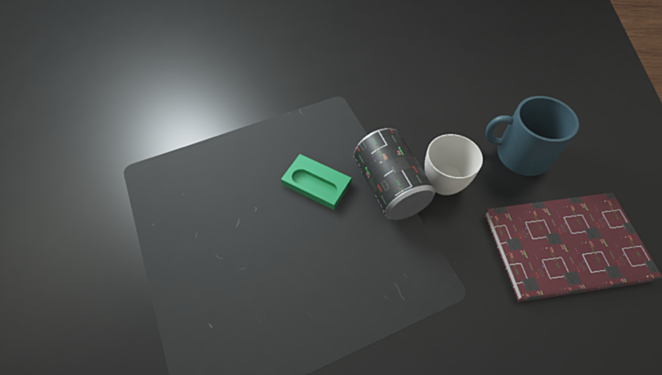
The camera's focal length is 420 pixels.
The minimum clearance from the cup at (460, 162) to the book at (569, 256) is 4 cm.
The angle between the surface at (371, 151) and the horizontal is 38 degrees.
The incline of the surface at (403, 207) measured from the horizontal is 90 degrees.
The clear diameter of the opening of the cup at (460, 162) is 7 cm.
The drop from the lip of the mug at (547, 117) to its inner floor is 8 cm.
